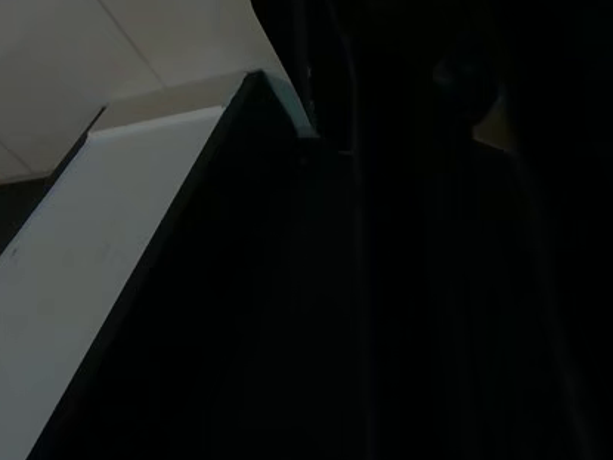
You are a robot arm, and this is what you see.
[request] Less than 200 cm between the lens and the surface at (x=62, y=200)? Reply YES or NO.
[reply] YES
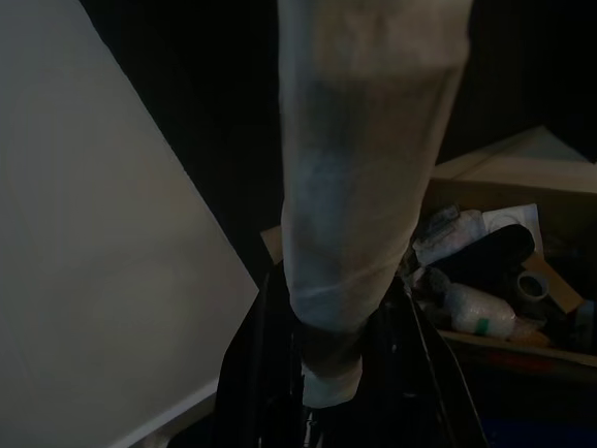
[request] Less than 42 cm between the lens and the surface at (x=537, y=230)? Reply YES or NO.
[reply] NO
